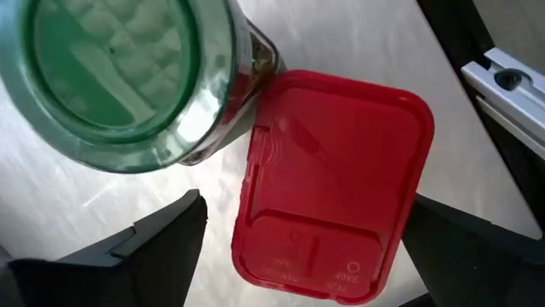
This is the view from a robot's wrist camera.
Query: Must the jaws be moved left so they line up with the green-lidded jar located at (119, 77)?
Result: Yes
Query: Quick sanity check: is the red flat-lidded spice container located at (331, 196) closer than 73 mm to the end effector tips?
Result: Yes
